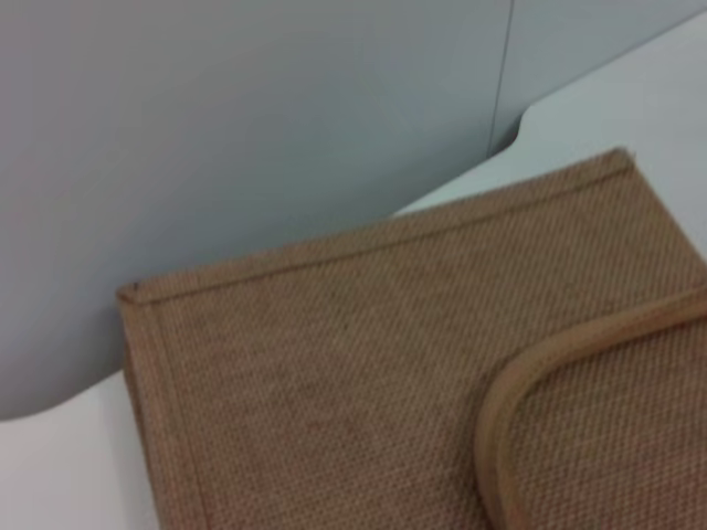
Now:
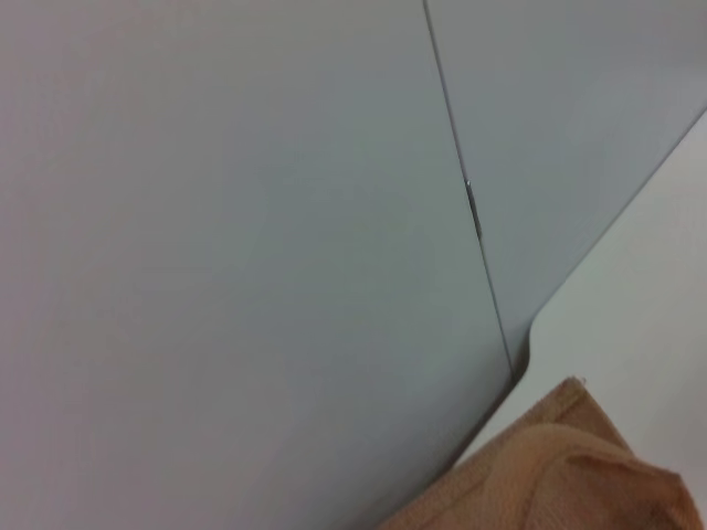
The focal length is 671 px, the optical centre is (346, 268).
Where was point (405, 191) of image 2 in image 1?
out of view
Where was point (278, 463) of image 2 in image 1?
[226, 71]
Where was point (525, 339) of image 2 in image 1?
[513, 127]
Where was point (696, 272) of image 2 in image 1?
out of view
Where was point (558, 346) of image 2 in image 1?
[553, 130]
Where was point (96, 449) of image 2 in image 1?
out of view
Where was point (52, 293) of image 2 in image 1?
out of view
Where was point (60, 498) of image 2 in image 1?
out of view
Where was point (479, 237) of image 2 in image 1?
out of view
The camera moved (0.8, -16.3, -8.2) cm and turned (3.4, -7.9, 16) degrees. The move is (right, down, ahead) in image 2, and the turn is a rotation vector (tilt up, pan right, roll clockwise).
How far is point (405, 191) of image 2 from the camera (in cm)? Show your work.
In image 1: out of view, so can't triangulate
Depth ≈ 38.2 cm
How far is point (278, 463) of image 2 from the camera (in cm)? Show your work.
In image 1: (226, 71)
Lens distortion: small
Without the rotation = (226, 71) rotated by (-3.4, 7.9, -16) degrees = (277, 143)
Parallax in y = 143 − 463 = -320 px
Pixels from centre = 143 − 268 = -125 px
Depth = (focal length × move down − pixels from centre × move ahead) / parallax = (671 × (-16.3) − (-125) × (-8.2)) / (-320) = (-10937.3 − 1025) / (-320) = -11962.3 / (-320) = 37.4 cm
